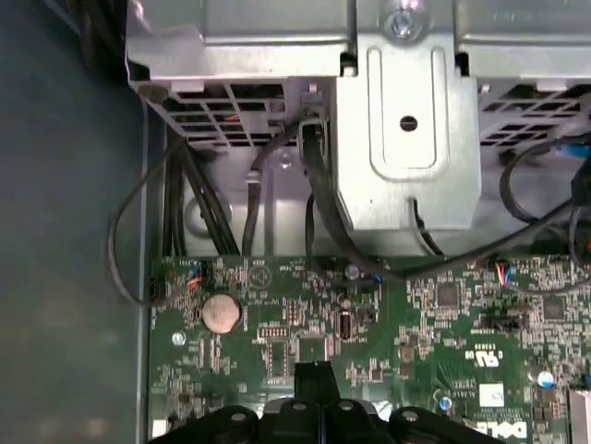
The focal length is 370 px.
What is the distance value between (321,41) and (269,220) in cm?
11.3

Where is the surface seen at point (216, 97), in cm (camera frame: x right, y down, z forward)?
(-3.0, -5.1, 14.5)

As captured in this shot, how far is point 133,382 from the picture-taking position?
0.18m

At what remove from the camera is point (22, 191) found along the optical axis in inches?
4.44

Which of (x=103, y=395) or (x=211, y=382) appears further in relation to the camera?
(x=211, y=382)

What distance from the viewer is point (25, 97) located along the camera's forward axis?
4.52 inches

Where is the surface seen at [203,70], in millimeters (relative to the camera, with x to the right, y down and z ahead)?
(-31, -54, 127)

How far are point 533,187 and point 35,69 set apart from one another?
25.0 centimetres

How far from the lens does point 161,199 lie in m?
0.22

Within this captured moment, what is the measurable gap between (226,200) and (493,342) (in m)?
0.17

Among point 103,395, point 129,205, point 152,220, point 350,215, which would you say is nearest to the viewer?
point 350,215

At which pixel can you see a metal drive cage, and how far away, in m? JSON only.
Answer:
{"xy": [406, 111], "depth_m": 0.123}

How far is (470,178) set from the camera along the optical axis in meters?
0.12

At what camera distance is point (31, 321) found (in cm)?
11.6

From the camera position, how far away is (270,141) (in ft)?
0.65

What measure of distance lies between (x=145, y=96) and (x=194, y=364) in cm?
13.7

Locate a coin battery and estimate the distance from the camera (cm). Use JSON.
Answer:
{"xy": [220, 314], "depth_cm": 19.3}

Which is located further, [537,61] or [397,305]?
[397,305]

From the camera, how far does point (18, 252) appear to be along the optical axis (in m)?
0.11
